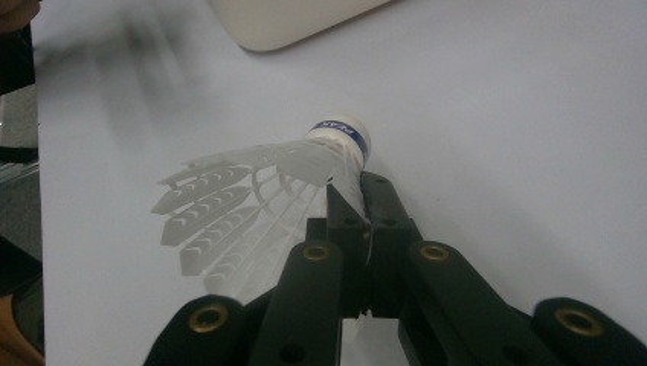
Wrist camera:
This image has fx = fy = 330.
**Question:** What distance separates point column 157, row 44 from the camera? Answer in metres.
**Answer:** 0.279 m

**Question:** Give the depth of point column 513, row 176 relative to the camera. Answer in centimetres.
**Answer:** 17.0 cm

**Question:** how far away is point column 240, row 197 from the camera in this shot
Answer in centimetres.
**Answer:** 14.6 cm

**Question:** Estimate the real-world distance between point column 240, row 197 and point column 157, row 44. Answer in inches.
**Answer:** 8.2 in

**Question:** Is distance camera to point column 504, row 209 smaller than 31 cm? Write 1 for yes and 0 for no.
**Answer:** 1

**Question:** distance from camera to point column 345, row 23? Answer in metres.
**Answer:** 0.258 m

